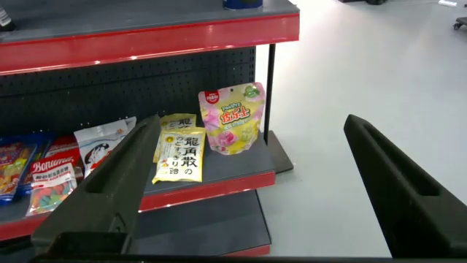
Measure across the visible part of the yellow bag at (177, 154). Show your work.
True size ≈ 12.0 cm
Endpoints: (160, 153), (202, 157)
Size in pixels = √((202 - 160)² + (157 - 153)²) = 42 px
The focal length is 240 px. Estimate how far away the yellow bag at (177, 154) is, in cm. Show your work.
Depth = focal length × true size / size in pixels = 240 × 12.0 / 42 = 68.6 cm
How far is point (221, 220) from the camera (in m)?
0.995
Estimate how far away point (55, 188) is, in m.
0.613
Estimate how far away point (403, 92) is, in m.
1.751
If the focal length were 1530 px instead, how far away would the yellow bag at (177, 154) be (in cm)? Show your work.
Depth = focal length × true size / size in pixels = 1530 × 12.0 / 42 = 437.1 cm
